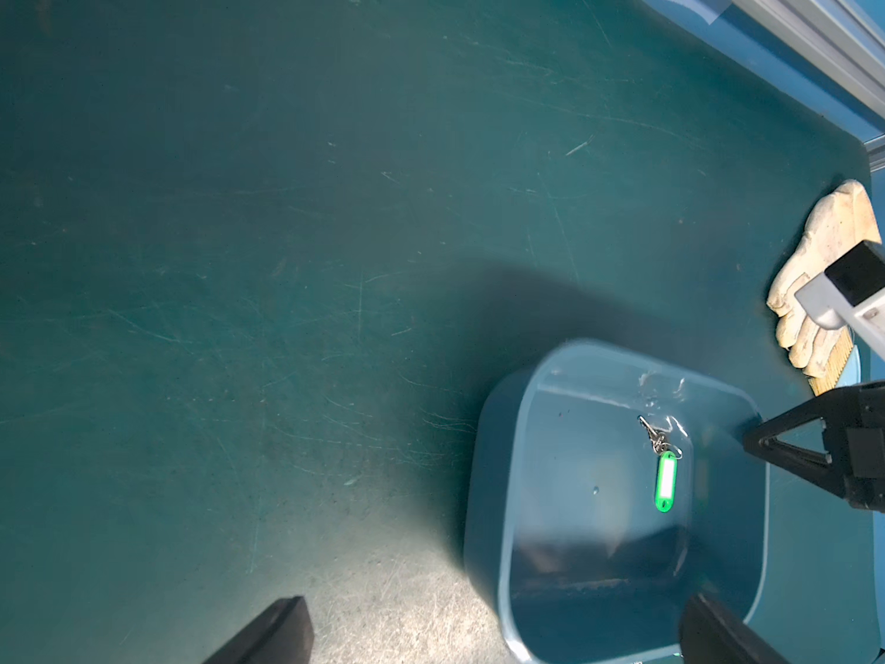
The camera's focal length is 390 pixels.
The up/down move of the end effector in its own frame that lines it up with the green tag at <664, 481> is 6 inches down.
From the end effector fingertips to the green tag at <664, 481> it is 11 inches.
